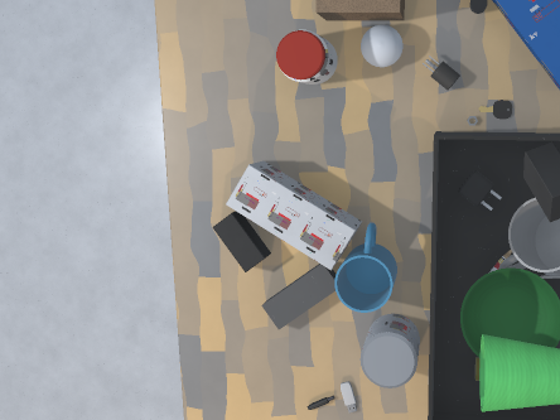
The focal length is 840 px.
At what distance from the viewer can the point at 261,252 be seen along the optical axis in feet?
3.835

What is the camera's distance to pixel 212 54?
3.916 ft

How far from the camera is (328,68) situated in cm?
109.3

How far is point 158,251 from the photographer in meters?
1.946

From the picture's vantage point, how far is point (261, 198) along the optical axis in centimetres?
110.8

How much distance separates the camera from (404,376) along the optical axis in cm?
107.9

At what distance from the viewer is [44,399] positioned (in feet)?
6.701

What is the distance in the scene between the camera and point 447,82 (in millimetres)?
1107

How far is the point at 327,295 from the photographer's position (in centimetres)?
116.8
